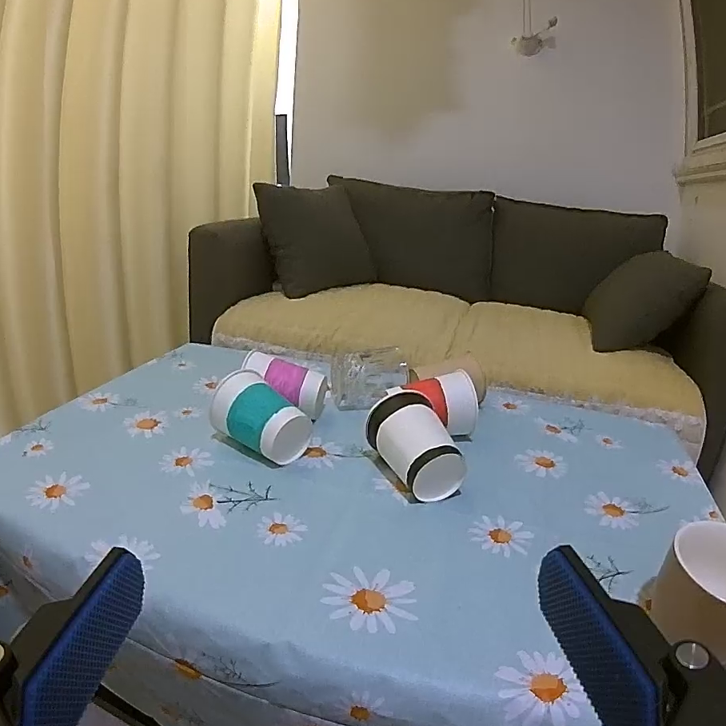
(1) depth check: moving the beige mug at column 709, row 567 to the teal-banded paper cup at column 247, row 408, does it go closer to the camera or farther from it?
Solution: farther
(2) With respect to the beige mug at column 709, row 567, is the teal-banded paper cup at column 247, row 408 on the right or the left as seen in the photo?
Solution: left
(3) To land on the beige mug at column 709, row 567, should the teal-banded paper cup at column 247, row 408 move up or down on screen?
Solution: down
